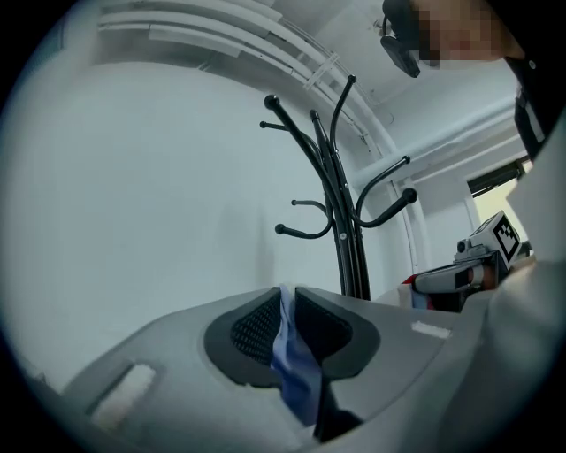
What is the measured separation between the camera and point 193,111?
48.3 centimetres

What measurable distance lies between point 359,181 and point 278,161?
912 millimetres

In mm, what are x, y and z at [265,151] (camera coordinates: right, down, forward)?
(-101, -404, 695)

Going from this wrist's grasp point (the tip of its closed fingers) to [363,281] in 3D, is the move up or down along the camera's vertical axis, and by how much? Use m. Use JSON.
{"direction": "down", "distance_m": 0.056}

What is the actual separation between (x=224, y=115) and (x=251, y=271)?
0.82 metres

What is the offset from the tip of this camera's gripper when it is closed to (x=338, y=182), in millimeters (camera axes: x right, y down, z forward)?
(112, -143, 165)

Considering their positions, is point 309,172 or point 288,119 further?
point 309,172

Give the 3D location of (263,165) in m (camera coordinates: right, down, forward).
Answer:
(-0.103, -0.301, 0.663)

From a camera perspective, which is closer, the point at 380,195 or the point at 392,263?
the point at 392,263

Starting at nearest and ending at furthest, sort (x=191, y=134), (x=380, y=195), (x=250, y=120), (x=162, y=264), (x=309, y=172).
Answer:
(x=162, y=264) → (x=191, y=134) → (x=250, y=120) → (x=309, y=172) → (x=380, y=195)

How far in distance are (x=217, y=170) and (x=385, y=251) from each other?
176.4 cm

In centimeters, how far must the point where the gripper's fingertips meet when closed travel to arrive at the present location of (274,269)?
47.5

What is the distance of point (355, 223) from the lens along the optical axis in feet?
0.77

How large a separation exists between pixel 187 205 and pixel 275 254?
400 mm

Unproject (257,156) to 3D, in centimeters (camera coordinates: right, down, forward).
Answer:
(-13.7, -35.6, 65.7)

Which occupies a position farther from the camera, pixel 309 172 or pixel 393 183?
pixel 393 183

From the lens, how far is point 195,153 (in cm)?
46.3

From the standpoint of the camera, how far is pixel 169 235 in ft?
1.17

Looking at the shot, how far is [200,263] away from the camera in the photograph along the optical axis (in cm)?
39.8

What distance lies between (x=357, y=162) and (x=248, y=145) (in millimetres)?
1467

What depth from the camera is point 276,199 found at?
2.152ft

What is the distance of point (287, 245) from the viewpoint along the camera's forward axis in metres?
0.63

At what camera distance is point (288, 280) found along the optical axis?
0.59 meters

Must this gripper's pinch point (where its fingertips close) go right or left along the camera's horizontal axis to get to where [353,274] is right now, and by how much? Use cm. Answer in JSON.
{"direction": "right", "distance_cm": 12.0}

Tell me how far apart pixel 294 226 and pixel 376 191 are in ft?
4.58

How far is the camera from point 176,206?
389mm

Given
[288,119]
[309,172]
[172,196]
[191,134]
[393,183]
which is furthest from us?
[393,183]
